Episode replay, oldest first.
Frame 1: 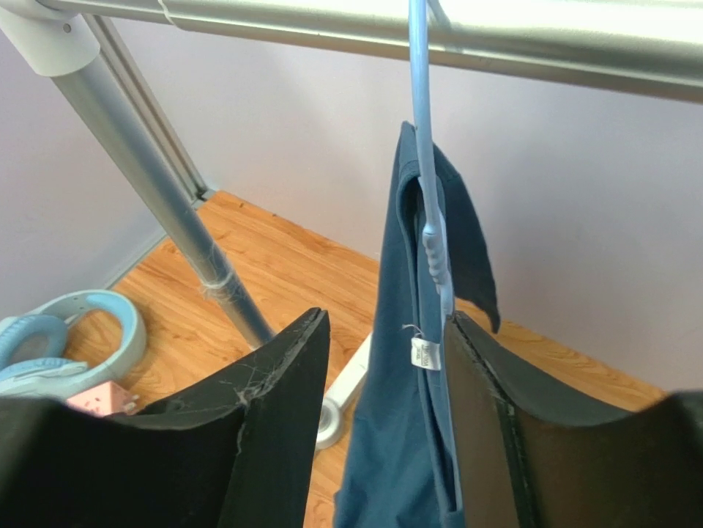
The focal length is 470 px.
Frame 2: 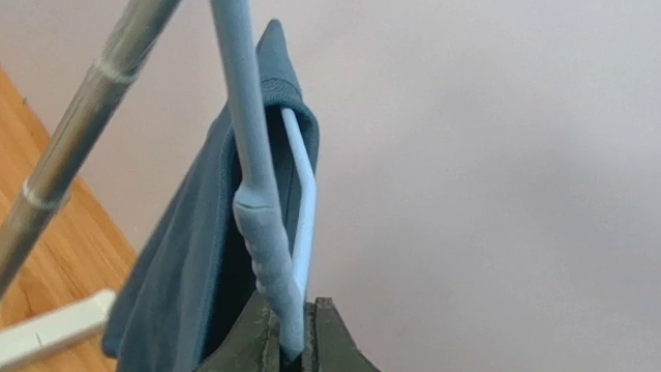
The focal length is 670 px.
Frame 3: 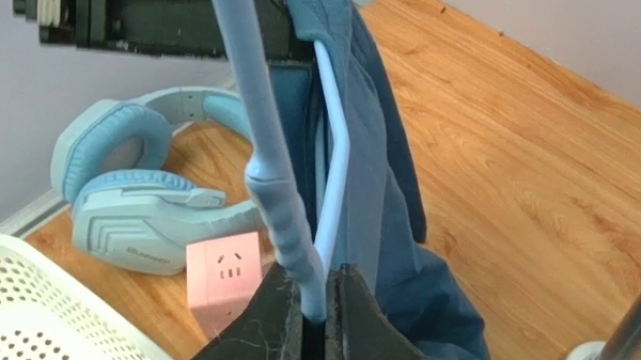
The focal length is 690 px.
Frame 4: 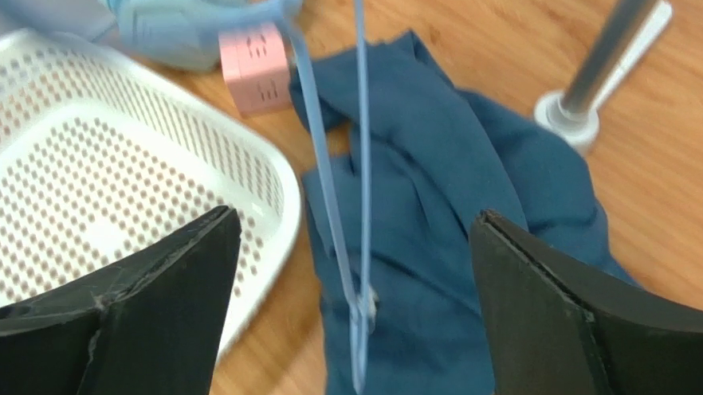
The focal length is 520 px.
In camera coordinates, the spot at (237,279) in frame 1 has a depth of 0.334 m.
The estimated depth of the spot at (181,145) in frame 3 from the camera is 0.699 m.
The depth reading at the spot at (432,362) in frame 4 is 0.364 m.
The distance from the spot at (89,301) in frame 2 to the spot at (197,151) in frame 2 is 0.183 m.
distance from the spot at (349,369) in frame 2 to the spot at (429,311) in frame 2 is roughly 0.475 m
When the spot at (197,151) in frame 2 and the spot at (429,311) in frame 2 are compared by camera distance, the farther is the spot at (197,151) in frame 2.
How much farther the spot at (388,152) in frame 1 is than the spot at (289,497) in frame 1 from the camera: 0.450 m.
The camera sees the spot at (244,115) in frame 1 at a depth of 0.680 m.
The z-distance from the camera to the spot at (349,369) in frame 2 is 0.100 m.
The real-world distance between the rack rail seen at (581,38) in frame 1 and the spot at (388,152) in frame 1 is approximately 0.466 m.
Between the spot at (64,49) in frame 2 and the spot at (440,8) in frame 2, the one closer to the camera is the spot at (440,8) in frame 2.
